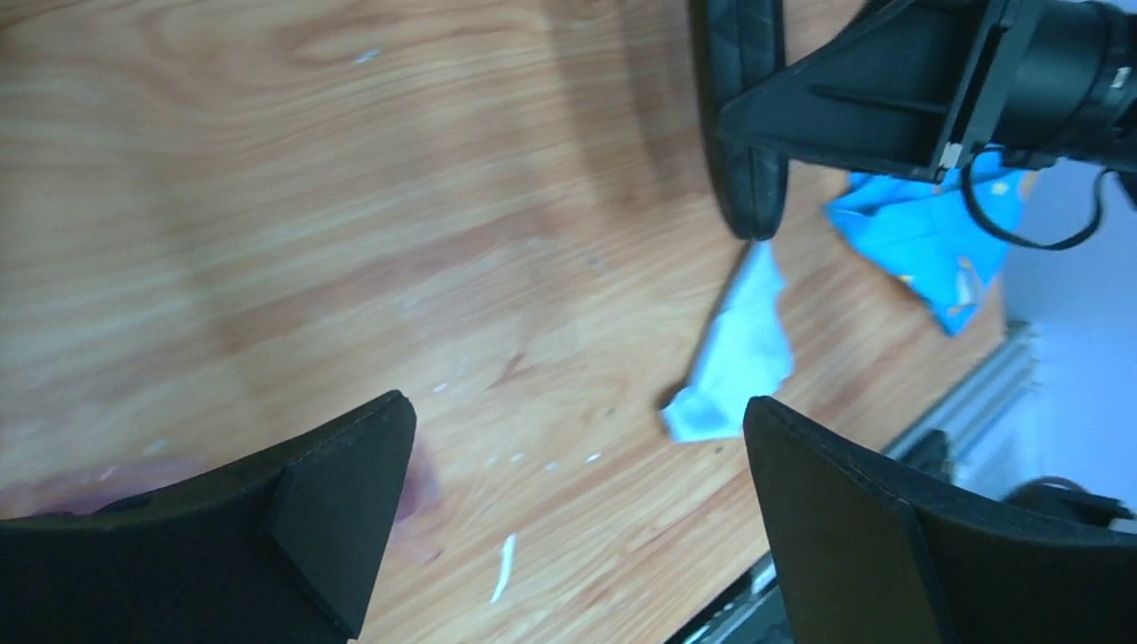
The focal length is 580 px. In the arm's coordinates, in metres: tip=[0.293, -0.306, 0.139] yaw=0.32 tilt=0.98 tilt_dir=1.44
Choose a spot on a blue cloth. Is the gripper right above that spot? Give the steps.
Blue cloth: at (901, 220)
Going straight down, the gripper lands at: (419, 359)
Offset right in the picture ≈ 0.343 m
Offset up in the picture ≈ 0.094 m
Picture right, in the arm's axes = (cos(yaw), sin(yaw)) = (cos(0.32), sin(0.32)) = (0.949, 0.315)
Picture up, in the arm's axes = (-sin(yaw), cos(yaw)) = (-0.315, 0.949)
Move = offset right × picture right + offset up × picture up = 0.343 × (0.949, 0.315) + 0.094 × (-0.315, 0.949) = (0.296, 0.197) m
New position = tip + move = (0.293, -0.306) + (0.296, 0.197) = (0.589, -0.109) m
Distance to move = √(0.296² + 0.197²) = 0.356 m
Lined up (within 0.02 m)? 0.356 ≥ 0.02, so no
